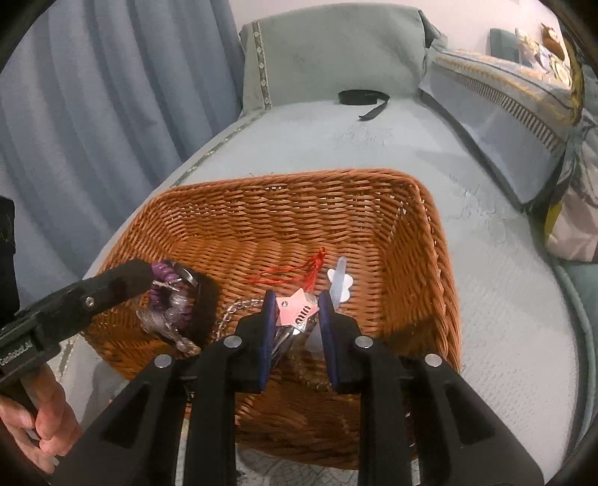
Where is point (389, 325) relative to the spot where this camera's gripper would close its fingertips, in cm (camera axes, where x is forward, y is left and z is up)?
(0.9, -6.0, -1.8)

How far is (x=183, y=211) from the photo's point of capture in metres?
0.25

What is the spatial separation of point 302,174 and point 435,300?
145mm

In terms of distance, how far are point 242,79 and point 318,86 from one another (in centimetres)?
39.4

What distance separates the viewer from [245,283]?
0.19 m

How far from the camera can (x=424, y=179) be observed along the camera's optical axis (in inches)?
11.03

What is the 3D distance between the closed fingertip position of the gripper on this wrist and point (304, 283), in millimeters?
50

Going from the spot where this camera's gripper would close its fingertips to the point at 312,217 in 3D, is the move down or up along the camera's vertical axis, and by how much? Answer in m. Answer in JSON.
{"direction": "up", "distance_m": 0.059}

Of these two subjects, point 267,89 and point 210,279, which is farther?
point 267,89

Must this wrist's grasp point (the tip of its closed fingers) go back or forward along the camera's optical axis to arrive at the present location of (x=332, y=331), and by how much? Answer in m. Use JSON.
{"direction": "back", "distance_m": 0.043}

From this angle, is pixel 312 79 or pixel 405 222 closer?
pixel 405 222

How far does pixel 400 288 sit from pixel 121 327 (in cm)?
23.4

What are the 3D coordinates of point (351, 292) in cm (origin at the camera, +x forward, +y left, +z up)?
(16.8, -4.0, -3.7)

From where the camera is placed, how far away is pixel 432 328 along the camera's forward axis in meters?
0.09

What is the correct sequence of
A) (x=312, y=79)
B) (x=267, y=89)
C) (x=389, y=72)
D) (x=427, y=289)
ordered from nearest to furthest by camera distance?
(x=427, y=289), (x=389, y=72), (x=312, y=79), (x=267, y=89)

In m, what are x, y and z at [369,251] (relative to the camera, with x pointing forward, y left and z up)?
(0.192, -0.061, -0.007)

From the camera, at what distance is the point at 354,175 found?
0.587 feet

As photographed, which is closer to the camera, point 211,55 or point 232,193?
point 232,193

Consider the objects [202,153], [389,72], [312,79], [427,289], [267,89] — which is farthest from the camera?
[267,89]

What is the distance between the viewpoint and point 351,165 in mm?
331

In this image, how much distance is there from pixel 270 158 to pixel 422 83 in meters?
0.70

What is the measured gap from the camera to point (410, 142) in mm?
376

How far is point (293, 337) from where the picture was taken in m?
0.14

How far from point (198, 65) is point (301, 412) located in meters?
1.01

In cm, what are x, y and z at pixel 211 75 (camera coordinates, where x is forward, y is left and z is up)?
(71.6, 35.8, 69.3)

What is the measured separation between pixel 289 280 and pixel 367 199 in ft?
0.30

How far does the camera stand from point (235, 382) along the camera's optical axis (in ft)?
0.20
